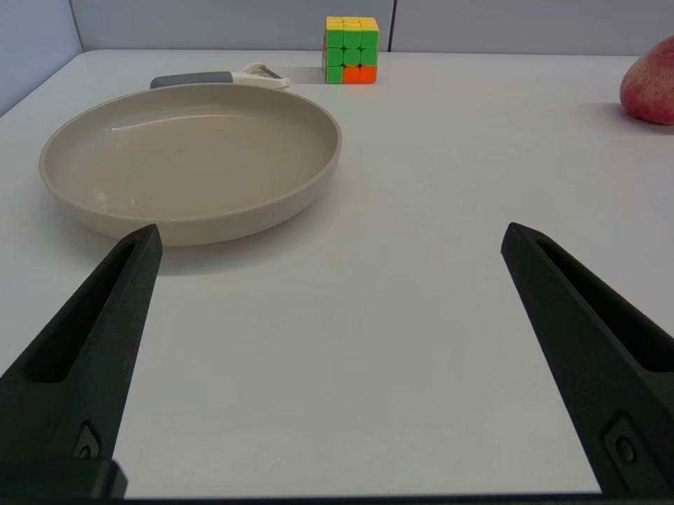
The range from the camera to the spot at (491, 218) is 32 centimetres.
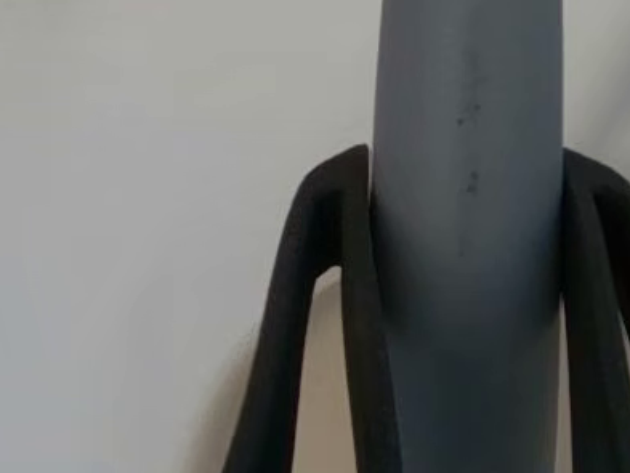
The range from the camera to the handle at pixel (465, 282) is 11 centimetres.
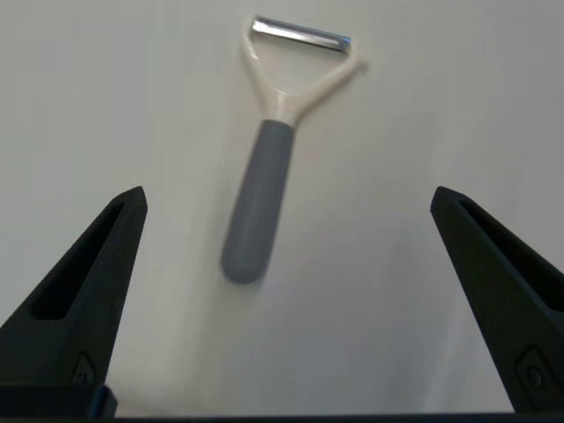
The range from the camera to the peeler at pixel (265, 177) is 19 centimetres.
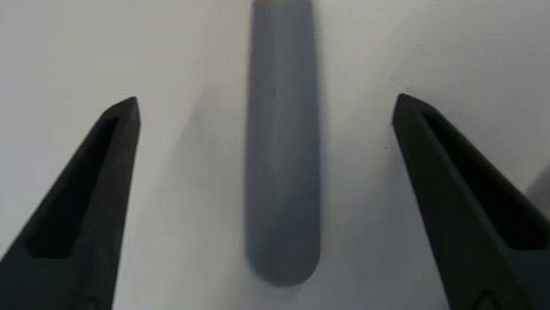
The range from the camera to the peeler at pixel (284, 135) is 14 centimetres.
